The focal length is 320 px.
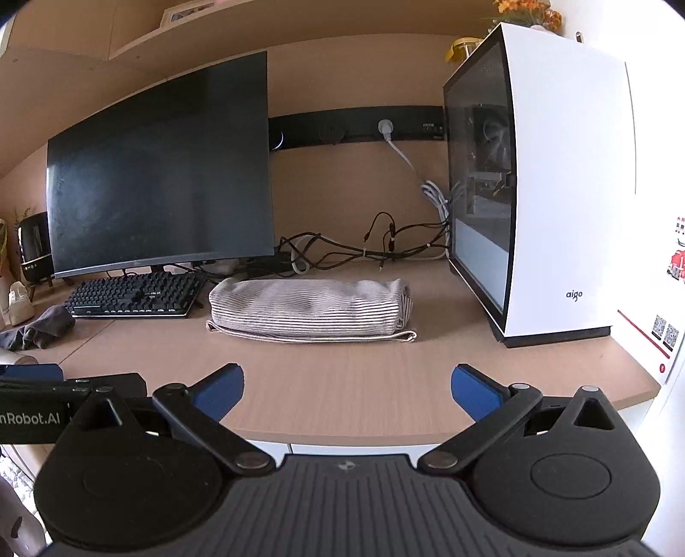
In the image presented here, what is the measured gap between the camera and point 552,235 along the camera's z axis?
33.7cm

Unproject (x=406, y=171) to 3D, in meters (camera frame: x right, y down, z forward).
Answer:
(0.143, -0.268, 0.704)

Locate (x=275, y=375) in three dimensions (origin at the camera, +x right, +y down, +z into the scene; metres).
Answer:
(-0.083, 0.106, 0.389)

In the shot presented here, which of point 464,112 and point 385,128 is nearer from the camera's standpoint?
point 464,112

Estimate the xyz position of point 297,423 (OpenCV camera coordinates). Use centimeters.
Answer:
(-4.7, 13.7, 31.4)

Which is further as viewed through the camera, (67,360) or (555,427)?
(67,360)

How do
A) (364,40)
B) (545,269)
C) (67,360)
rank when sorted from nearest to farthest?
(545,269) < (67,360) < (364,40)

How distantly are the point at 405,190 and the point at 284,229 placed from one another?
29.8 cm

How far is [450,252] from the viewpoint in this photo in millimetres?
692

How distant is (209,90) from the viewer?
0.516 meters

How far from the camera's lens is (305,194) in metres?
0.738

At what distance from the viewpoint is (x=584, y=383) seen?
0.997 ft

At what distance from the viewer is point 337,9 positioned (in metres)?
0.457

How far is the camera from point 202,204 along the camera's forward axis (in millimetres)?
580

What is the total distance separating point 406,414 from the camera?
1.033 feet

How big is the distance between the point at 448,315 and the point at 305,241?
1.267 feet

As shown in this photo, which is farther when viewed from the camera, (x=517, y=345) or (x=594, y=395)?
(x=517, y=345)

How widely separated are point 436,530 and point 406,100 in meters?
0.767

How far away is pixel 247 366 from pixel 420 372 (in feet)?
0.719

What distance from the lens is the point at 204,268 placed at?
2.484ft

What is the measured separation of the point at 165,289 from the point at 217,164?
0.269 metres

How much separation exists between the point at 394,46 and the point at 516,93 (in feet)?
1.518

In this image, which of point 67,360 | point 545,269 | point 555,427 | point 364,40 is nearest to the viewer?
point 555,427
